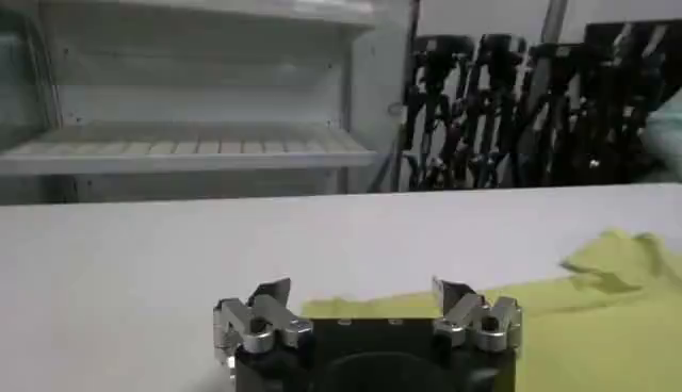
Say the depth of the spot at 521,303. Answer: Roughly 31 cm
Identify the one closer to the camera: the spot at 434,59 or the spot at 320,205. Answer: The spot at 320,205
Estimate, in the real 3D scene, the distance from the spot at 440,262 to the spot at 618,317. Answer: Roughly 15 cm
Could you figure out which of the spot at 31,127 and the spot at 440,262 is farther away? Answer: The spot at 31,127
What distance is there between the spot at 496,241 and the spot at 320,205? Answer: Roughly 22 cm
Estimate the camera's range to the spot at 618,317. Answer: Roughly 30 cm
